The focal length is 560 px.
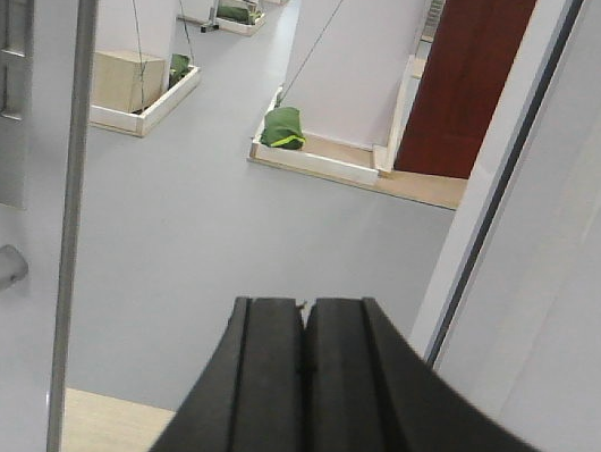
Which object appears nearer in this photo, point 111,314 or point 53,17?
point 53,17

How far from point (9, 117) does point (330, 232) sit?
1.76 m

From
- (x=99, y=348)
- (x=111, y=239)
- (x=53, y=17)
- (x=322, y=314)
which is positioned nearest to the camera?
(x=322, y=314)

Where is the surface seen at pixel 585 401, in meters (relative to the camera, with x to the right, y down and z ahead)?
(0.223, 0.137, 0.450)

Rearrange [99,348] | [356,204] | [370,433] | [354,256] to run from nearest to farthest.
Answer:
[370,433], [99,348], [354,256], [356,204]

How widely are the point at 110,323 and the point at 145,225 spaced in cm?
49.5

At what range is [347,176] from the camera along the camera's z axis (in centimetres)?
257.3

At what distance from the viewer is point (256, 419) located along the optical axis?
8.0 centimetres

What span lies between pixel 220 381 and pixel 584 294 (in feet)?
1.28

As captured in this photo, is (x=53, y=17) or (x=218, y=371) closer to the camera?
(x=218, y=371)

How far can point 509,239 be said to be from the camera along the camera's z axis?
15.54 inches

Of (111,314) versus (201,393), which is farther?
(111,314)

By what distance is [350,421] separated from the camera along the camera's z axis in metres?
0.08

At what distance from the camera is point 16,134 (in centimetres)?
38.1

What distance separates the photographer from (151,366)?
1.36m

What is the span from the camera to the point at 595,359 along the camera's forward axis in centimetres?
43.5

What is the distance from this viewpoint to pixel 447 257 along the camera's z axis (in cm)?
47.3

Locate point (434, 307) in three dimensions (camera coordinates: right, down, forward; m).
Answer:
(0.110, 0.066, 0.464)

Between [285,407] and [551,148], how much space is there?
336mm

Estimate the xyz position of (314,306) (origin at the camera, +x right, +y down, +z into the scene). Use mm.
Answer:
(3, 15, 108)

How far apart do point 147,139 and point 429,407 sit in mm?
2541

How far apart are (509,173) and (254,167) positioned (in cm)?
212.3

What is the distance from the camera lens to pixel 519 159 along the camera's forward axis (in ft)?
1.23
